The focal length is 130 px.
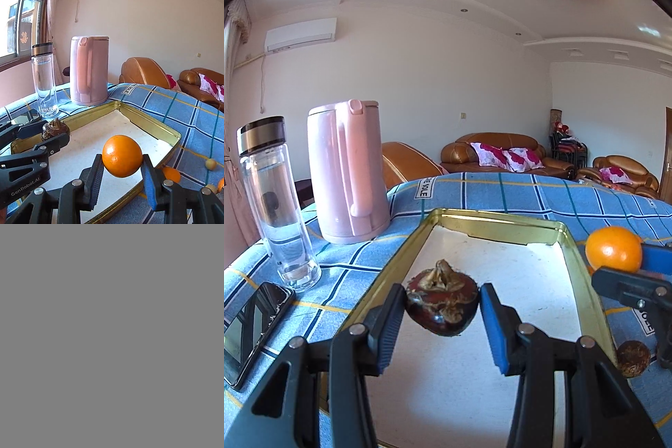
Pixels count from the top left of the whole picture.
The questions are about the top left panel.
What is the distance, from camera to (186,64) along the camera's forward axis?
2234mm

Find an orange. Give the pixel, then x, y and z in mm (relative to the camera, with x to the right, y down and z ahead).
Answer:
(122, 156), at (8, 34, 95)

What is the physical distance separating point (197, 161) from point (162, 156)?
0.089 metres

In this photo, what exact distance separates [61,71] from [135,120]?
2.436 m

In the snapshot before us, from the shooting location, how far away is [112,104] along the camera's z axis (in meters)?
0.338

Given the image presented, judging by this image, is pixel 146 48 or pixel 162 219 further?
pixel 146 48

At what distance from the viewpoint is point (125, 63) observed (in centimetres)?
173.8

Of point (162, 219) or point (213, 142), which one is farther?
point (213, 142)

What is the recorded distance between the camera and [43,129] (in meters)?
0.164

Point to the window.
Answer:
(3, 22)

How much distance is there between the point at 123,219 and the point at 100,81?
373mm

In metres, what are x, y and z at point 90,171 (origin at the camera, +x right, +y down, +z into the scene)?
(-0.016, 0.043, 0.087)

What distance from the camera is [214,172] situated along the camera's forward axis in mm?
189

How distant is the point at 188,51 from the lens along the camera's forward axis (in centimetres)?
210.0

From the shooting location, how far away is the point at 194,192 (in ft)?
0.193

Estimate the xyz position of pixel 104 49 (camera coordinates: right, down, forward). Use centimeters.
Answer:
(-2.6, -19.1, 36.4)

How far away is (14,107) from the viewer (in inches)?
13.89

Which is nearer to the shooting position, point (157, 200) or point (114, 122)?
point (157, 200)

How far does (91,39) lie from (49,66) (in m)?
0.132
